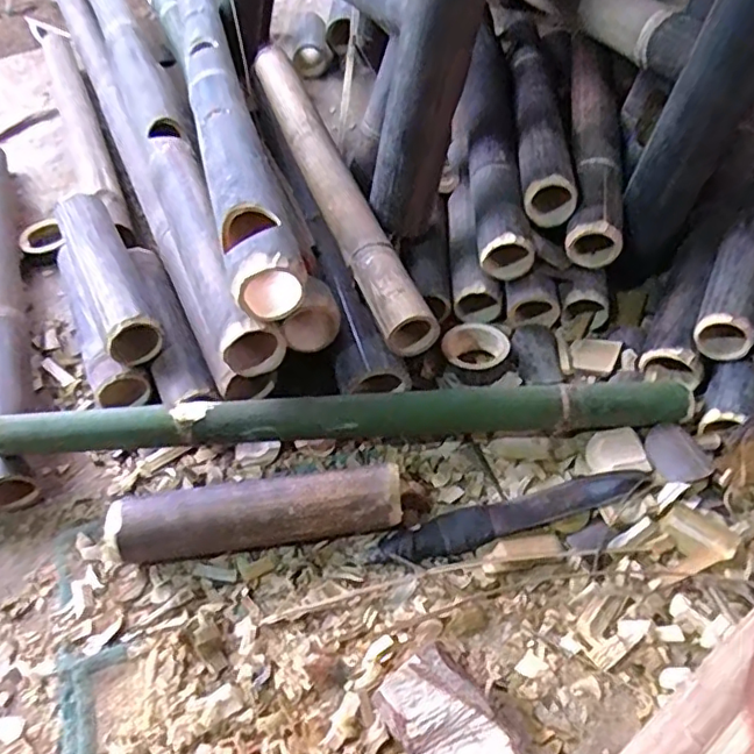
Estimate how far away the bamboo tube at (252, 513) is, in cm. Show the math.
Edges: (103, 536), (400, 493)
Physical span ≈ 27.8 cm
Span in pixels = sqrt((400 - 103)^2 + (536 - 493)^2) = 300 px
Focal length ≈ 650 px
Distance = focal length * physical span / span in pixels = 650 * 27.8 / 300 = 60.2 cm
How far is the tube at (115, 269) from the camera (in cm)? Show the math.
Edges: (73, 194), (143, 365)
Physical span ≈ 20.9 cm
Span in pixels = sqrt((143 - 73)^2 + (365 - 194)^2) = 185 px
Distance = focal length * physical span / span in pixels = 650 * 20.9 / 185 = 73.4 cm
